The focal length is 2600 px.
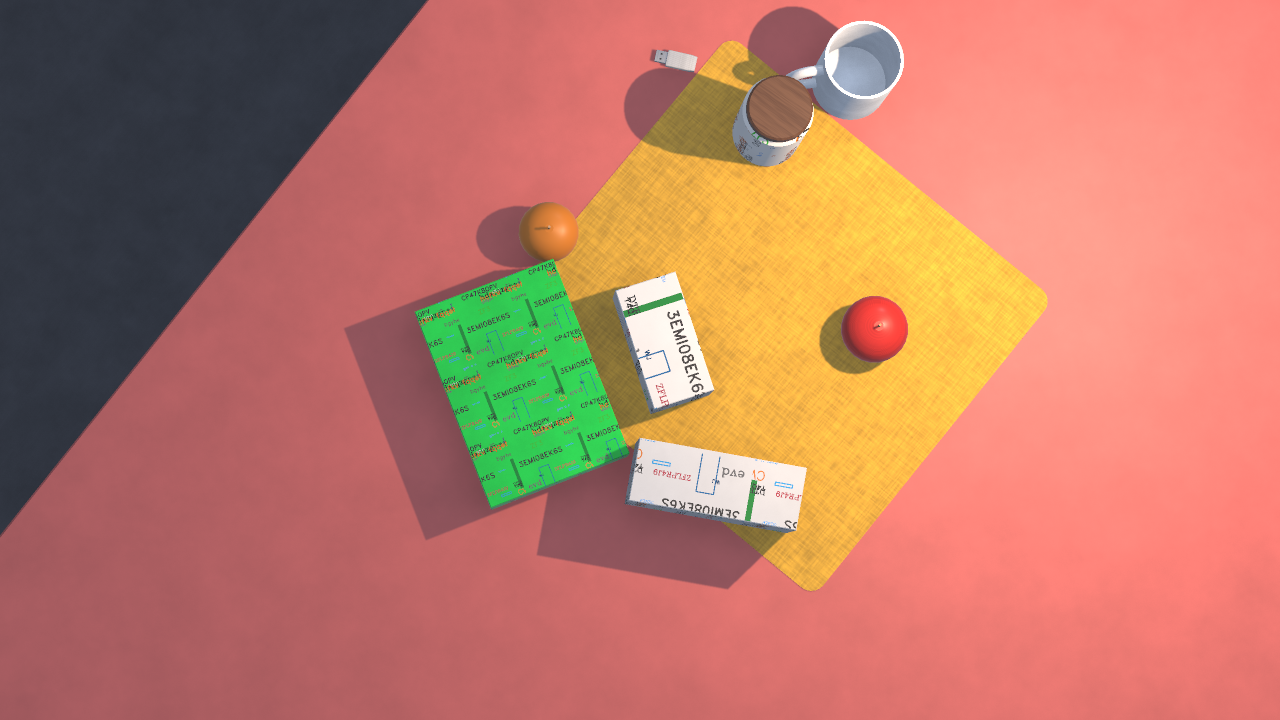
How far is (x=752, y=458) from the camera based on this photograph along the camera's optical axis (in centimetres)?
253.9

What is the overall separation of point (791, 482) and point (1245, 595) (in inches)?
19.45

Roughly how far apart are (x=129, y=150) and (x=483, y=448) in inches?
41.76

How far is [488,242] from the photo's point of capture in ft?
8.662

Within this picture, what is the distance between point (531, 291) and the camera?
257.9 centimetres

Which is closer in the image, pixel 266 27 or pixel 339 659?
pixel 339 659

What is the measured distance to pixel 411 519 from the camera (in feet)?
8.563

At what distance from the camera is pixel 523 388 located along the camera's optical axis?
2569mm

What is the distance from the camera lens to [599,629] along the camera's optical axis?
2609 millimetres

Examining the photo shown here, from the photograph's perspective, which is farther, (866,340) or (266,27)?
(266,27)

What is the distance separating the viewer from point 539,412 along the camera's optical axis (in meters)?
2.568

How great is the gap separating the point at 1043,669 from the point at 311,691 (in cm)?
73.5

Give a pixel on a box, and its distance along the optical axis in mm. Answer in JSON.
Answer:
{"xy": [715, 485], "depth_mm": 2534}

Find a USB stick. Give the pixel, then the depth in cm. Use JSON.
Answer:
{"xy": [676, 60], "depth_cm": 265.9}

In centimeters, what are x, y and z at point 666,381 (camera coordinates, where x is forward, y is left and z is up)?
(256.6, -2.6, -2.1)

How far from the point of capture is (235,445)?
8.557 feet

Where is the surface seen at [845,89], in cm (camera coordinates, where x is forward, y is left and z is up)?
(266.9, -21.1, 27.7)

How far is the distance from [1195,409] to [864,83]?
1.559ft
